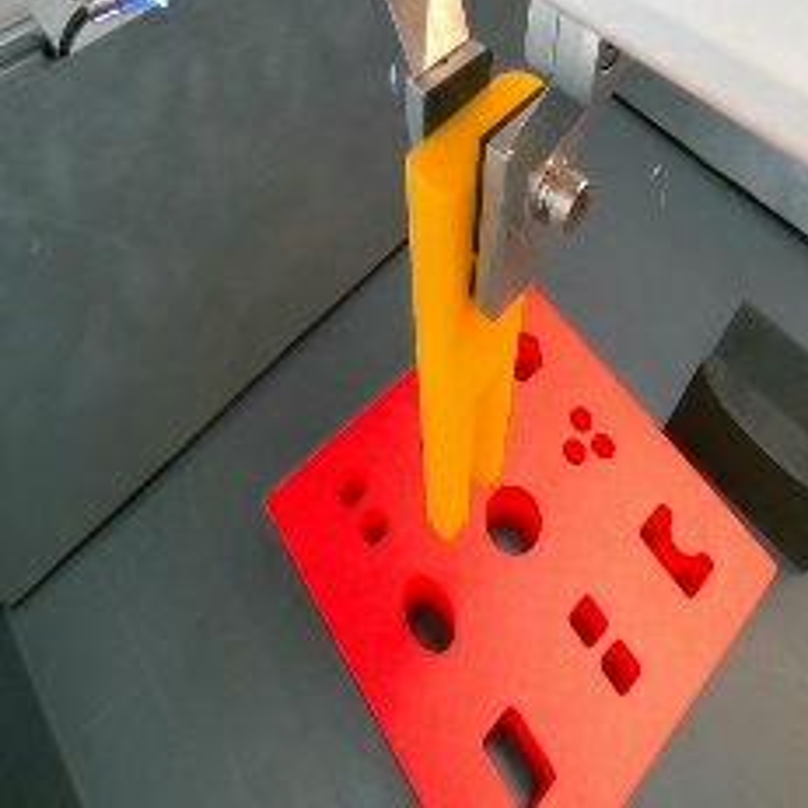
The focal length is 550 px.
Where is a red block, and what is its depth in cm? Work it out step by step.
Position in the image: (529, 599)
Endpoints: (372, 711), (676, 448)
Span in pixels = sqrt((676 - 372)**2 + (711 - 448)**2) = 402 px
Physical span ~ 22.9 cm
Depth = focal length * physical span / span in pixels = 550 * 22.9 / 402 = 31.3 cm
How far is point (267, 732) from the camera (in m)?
0.337
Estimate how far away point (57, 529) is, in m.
0.369
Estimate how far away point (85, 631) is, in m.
0.360
